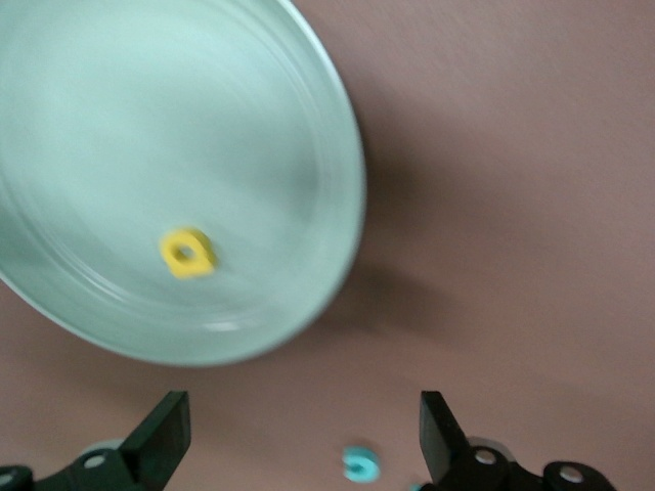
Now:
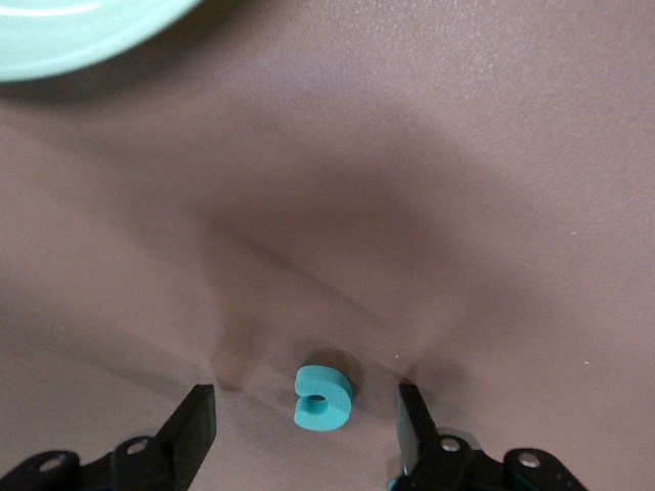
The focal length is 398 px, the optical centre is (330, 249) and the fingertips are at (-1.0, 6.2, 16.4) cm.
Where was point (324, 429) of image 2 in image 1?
[365, 482]
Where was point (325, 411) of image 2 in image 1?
[364, 472]
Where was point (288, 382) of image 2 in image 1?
[339, 455]
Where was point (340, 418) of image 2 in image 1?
[372, 475]
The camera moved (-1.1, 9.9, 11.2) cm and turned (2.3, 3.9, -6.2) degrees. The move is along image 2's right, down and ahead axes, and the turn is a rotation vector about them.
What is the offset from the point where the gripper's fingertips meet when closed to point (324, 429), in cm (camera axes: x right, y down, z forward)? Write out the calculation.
In image 1: (365, 482)
Lens distortion: small
Corrected for the turn = (365, 482) rotated by (-2.3, -3.9, 6.2) degrees = (312, 505)
Disparity in y = 505 - 429 = 76 px
Pixels from centre = 505 - 249 = 256 px
Depth = (focal length * move down - pixels from centre * move ahead) / disparity = (398 * 9.9 - 256 * 11.2) / 76 = (3940.2 - 2867.2) / 76 = 1073 / 76 = 14.1 cm
Right of the camera = (x - centre x) * depth / focal length = (324 - 330) * 14.1 / 398 = -0.2 cm
Down from the camera = (y - centre y) * depth / focal length = (429 - 249) * 14.1 / 398 = 6.4 cm
From the fingertips = (right, down, depth) - fingertips = (-0.2, 6.4, 14.1) - (-1.0, 6.2, 16.4) = (0.8, 0.2, -2.3) cm
Would closing now pinch that exact spot? yes
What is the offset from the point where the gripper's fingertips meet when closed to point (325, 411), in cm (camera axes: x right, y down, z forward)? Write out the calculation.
In image 1: (364, 472)
Lens distortion: small
Corrected for the turn = (364, 472) rotated by (-2.3, -3.9, 6.2) degrees = (312, 494)
Disparity in y = 494 - 411 = 83 px
Pixels from centre = 494 - 249 = 245 px
Depth = (focal length * move down - pixels from centre * move ahead) / disparity = (398 * 9.9 - 245 * 11.2) / 83 = (3940.2 - 2744) / 83 = 1196.2 / 83 = 14.4 cm
Right of the camera = (x - centre x) * depth / focal length = (325 - 330) * 14.4 / 398 = -0.2 cm
Down from the camera = (y - centre y) * depth / focal length = (411 - 249) * 14.4 / 398 = 5.9 cm
From the fingertips = (right, down, depth) - fingertips = (-0.2, 5.9, 14.4) - (-1.0, 6.2, 16.4) = (0.8, -0.3, -2.0) cm
Would closing now pinch that exact spot? yes
